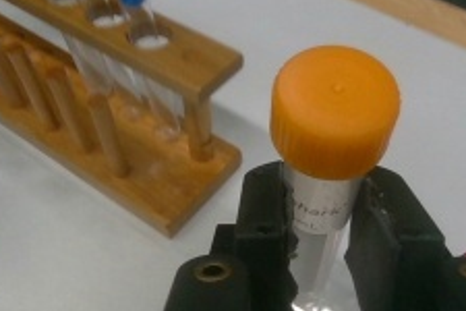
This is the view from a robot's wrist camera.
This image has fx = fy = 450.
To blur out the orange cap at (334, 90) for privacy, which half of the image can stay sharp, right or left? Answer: Left
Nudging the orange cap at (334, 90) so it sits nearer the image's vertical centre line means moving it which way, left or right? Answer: Left
